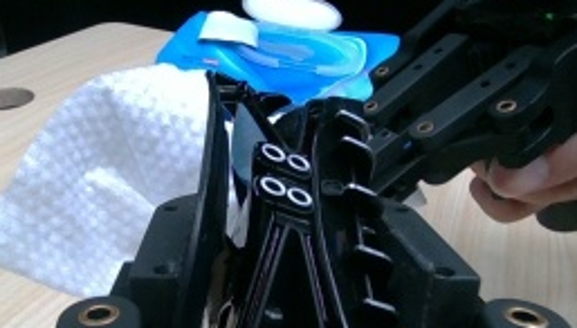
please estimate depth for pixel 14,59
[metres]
Depth: 0.48 m.

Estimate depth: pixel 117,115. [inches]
5 in, roughly.

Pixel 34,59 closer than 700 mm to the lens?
Yes.

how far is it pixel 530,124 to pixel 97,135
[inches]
Roughly 5 in.

